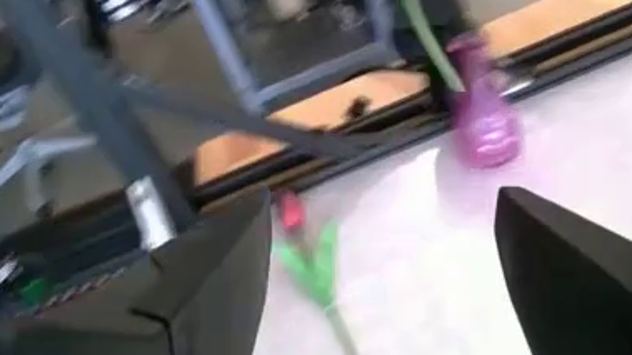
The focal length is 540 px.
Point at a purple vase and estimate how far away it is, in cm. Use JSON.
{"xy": [487, 125], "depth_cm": 57.1}
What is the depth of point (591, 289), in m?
0.076
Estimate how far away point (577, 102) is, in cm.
62.0
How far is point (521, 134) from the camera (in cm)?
61.0
